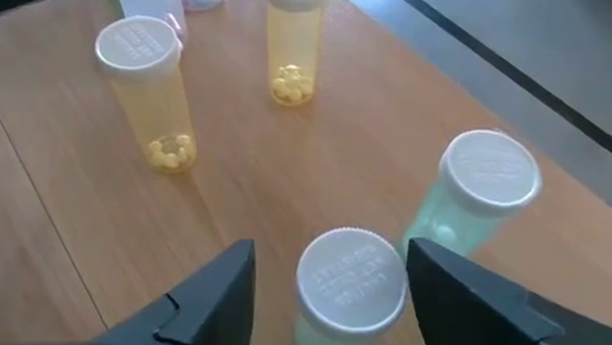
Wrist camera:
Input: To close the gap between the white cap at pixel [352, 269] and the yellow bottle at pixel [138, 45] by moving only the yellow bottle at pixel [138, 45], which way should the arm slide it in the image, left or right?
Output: Right.
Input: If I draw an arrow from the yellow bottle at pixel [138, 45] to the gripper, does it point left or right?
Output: Right.
